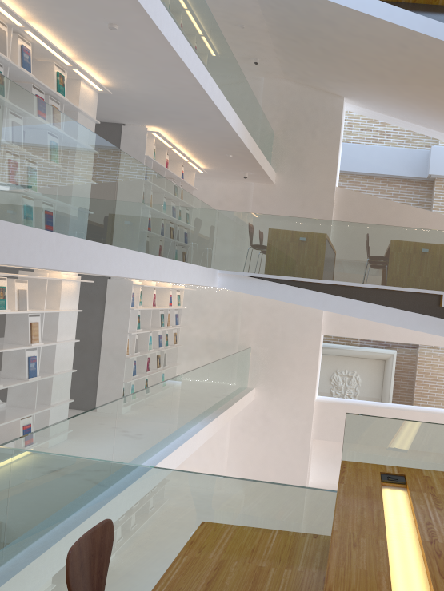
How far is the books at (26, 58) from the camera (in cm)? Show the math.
Edge pixels: (23, 44), (29, 72)
Real size ≈ 25.0 cm
Size in the image = √((29 - 23)² + (72 - 44)²) = 29 px
Focal length ≈ 710 px
Distance = focal length × real size / size in the image = 710 × 25.0 / 29 = 612.1 cm
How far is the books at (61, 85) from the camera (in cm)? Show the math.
Edge pixels: (60, 72), (61, 94)
Real size ≈ 21.3 cm
Size in the image = √((61 - 60)² + (94 - 72)²) = 22 px
Distance = focal length × real size / size in the image = 710 × 21.3 / 22 = 687.4 cm
